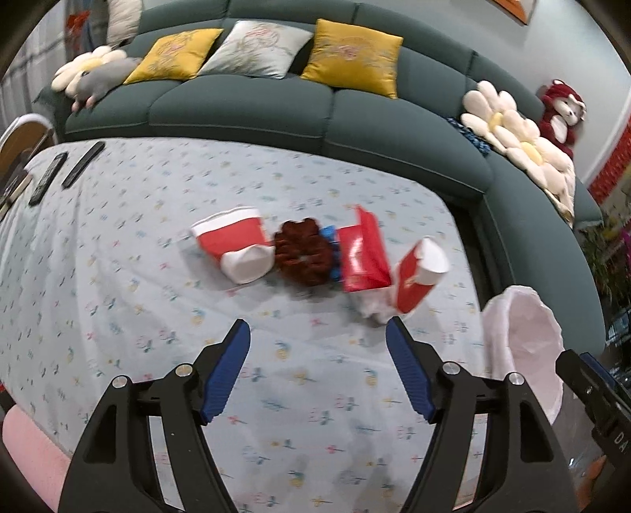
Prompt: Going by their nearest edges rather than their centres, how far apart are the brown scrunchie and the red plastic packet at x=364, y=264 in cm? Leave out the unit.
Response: 1.0

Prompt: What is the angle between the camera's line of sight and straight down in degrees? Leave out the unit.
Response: 36

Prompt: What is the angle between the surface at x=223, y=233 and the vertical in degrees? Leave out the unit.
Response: 84

